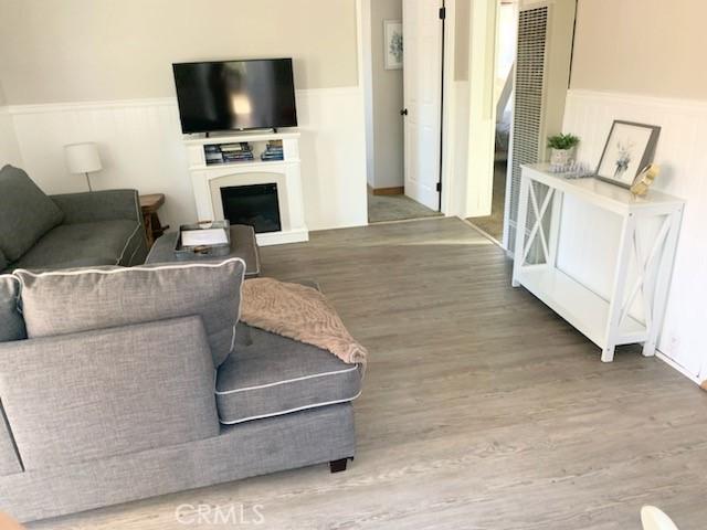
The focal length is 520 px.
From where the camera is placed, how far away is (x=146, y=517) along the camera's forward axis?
1.83 meters

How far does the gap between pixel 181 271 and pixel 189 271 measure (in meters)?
0.02

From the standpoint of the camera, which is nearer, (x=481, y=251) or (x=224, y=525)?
(x=224, y=525)

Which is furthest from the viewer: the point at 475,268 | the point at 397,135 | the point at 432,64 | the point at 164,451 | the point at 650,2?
the point at 397,135

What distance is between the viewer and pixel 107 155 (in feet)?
14.6

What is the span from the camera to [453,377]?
2.58 meters

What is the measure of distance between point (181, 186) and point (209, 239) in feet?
5.38

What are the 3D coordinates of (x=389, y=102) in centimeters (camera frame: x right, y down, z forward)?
(41, -188, 594)

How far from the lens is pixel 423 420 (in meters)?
2.28

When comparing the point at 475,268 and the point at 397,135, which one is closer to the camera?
the point at 475,268

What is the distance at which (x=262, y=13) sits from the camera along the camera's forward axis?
4.26m

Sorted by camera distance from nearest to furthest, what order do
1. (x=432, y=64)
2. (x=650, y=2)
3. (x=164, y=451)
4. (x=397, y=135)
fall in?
(x=164, y=451) → (x=650, y=2) → (x=432, y=64) → (x=397, y=135)

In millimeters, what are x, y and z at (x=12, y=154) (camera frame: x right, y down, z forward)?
(-2763, -900, 4176)

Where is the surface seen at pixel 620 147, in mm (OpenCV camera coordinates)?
(1423, -628, 2748)

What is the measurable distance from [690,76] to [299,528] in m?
2.50

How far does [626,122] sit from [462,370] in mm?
1582

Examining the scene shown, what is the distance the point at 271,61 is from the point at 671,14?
287cm

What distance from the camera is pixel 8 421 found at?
1.60 metres

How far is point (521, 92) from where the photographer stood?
3.58 meters

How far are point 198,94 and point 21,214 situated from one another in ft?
5.55

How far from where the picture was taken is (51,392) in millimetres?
1555

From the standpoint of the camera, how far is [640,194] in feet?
8.11

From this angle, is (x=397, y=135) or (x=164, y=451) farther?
(x=397, y=135)
